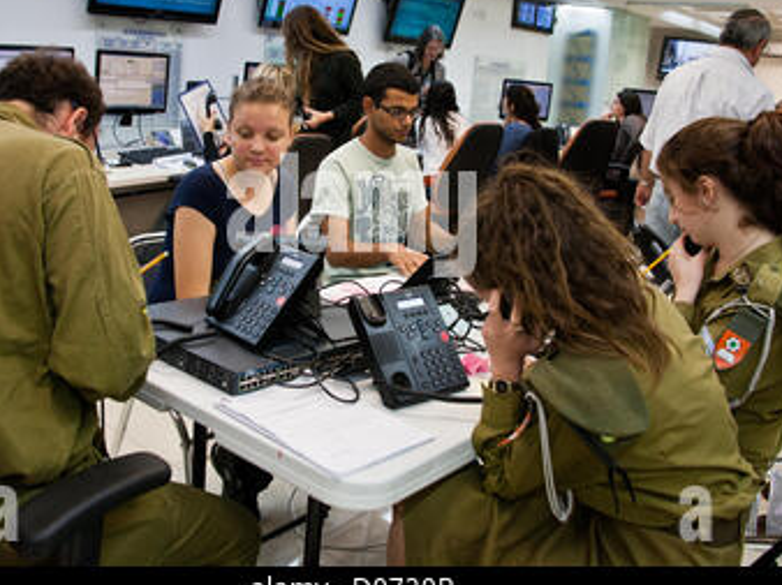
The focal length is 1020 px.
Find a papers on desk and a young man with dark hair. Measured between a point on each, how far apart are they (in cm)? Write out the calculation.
Papers on desk: at (325, 428), depth ≈ 179.7 cm
Young man with dark hair: at (19, 317), depth ≈ 175.9 cm
Offset in the image plane ≈ 56.4 cm
Depth offset = 179.7 - 175.9 = 3.8 cm
Distance = √(offset in the image plane² + depth offset²) = √(56.4² + 3.8²) = 56.5 cm
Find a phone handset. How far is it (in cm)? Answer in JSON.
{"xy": [237, 278], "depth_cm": 209.8}
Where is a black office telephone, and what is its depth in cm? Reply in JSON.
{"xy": [408, 345], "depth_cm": 197.6}
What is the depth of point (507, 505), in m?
1.795
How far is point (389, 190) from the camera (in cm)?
310.6
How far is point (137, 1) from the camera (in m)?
5.290
